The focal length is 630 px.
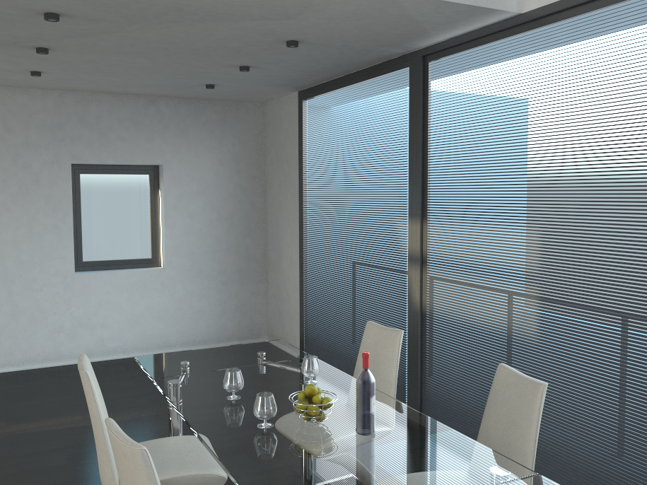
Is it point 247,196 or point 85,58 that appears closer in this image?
point 85,58

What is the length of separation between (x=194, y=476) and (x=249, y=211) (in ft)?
14.8

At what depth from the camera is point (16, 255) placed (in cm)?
596

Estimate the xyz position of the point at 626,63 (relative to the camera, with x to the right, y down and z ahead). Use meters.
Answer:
(1.45, -0.86, 3.01)

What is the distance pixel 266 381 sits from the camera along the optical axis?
3.20 metres

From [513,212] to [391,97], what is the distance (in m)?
1.55

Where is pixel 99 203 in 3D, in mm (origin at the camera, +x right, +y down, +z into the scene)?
(-2327, -400, 6478)

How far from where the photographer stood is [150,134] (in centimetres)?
646

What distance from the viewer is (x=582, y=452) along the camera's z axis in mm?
3297

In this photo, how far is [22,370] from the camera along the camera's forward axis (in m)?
6.01

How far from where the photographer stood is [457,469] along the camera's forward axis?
218 cm

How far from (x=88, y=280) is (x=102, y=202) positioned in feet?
2.71

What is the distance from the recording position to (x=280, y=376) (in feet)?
10.8

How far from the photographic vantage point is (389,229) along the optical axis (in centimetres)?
487

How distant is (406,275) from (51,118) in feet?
12.5

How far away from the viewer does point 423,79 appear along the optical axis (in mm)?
4413

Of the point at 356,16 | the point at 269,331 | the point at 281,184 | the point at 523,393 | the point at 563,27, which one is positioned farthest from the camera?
the point at 269,331

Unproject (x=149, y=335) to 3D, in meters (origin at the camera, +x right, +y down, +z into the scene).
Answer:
(-1.83, 0.98, 6.59)

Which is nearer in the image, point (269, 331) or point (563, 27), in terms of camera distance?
point (563, 27)

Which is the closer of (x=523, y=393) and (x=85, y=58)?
(x=523, y=393)

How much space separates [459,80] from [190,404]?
264 cm

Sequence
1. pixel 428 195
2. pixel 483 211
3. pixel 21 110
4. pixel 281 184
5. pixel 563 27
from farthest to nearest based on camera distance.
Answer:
1. pixel 281 184
2. pixel 21 110
3. pixel 428 195
4. pixel 483 211
5. pixel 563 27

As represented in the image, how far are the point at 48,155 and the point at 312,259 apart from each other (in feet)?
9.01
